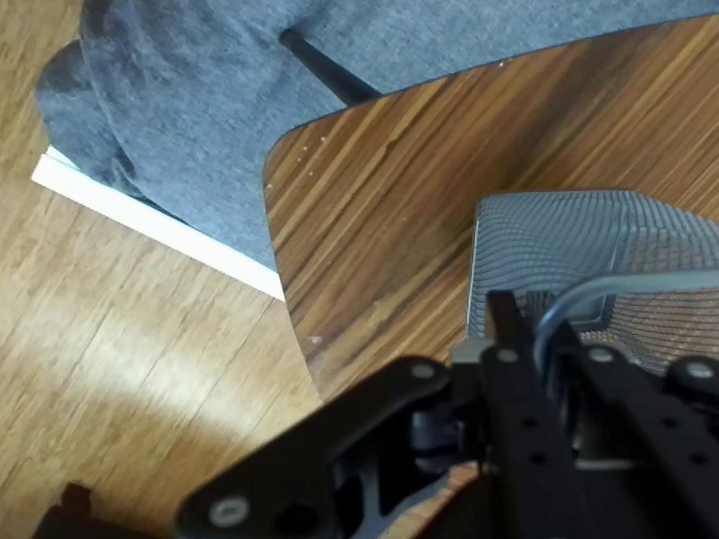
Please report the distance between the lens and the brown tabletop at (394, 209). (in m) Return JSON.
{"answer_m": 0.260}

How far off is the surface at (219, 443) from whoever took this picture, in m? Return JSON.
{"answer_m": 1.497}

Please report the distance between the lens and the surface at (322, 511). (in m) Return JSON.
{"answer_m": 0.087}

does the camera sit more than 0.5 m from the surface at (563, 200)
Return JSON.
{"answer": false}

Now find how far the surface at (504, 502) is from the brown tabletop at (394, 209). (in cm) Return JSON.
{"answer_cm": 19.2}

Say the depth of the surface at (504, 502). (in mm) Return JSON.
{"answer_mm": 77}

